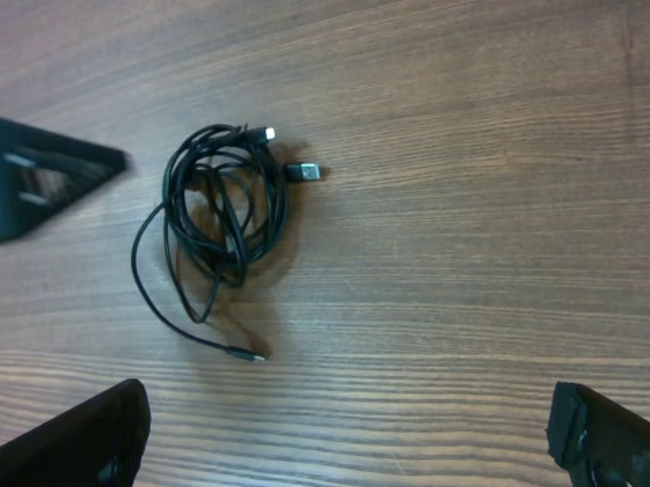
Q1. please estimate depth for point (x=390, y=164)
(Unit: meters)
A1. 0.317 m

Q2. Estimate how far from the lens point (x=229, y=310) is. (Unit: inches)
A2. 13.9 in

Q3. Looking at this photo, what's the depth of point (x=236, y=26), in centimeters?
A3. 40.6 cm

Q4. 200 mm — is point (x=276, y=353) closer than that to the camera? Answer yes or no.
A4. no

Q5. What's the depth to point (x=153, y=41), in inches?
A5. 17.7 in

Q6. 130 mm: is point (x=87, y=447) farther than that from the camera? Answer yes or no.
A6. no

